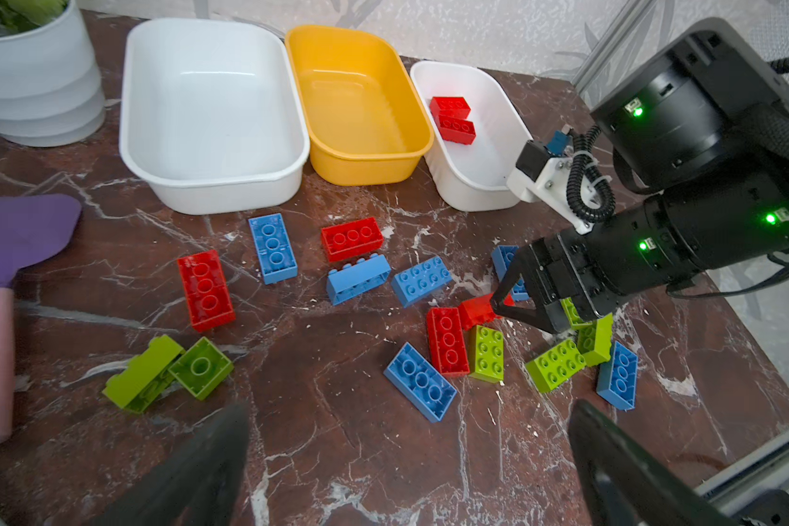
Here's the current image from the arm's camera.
Shifting my gaze from the red lego at (210, 308) to the blue brick at (410, 372) in this shot, do my eyes move right or left? Right.
In a left-right flipped copy of this picture, which side would the red lego at (210, 308) be on relative to the blue brick at (410, 372), right or left? Right.
